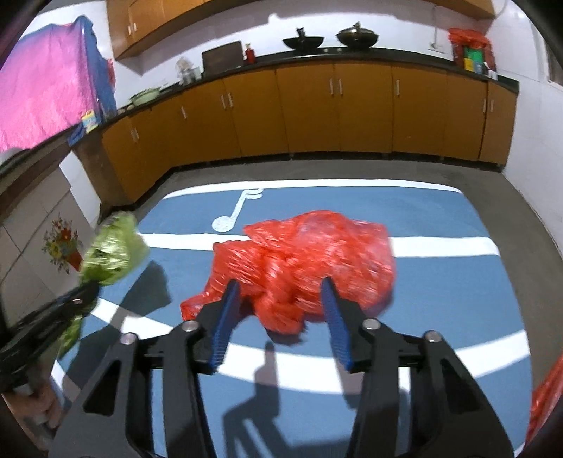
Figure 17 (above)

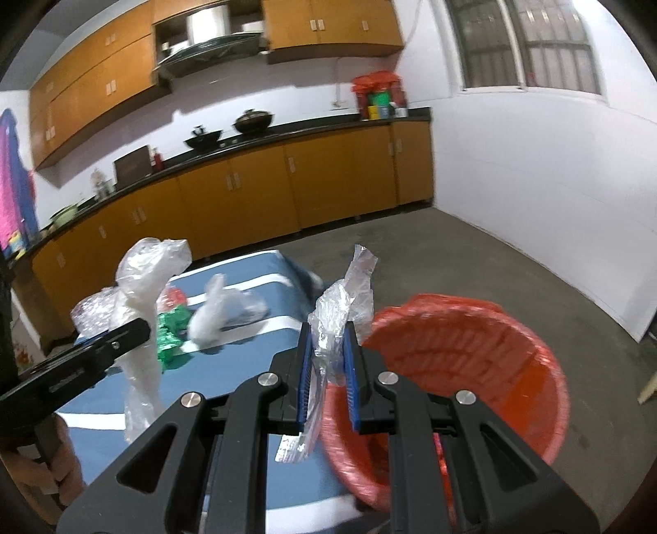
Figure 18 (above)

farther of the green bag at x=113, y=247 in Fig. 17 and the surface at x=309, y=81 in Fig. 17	The surface at x=309, y=81 in Fig. 17.
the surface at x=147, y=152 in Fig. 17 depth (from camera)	146.5 centimetres.
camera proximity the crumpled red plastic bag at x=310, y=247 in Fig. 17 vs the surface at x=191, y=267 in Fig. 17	The crumpled red plastic bag at x=310, y=247 in Fig. 17.
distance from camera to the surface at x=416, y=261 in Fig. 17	18.6 centimetres.
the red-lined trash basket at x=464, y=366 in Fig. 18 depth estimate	32.9 centimetres.
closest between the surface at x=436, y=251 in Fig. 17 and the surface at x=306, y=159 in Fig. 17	The surface at x=436, y=251 in Fig. 17.
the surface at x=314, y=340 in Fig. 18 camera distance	11.8 centimetres.
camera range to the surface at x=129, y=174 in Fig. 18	159.0 centimetres.
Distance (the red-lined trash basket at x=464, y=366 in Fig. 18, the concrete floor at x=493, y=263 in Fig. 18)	112.4 centimetres.
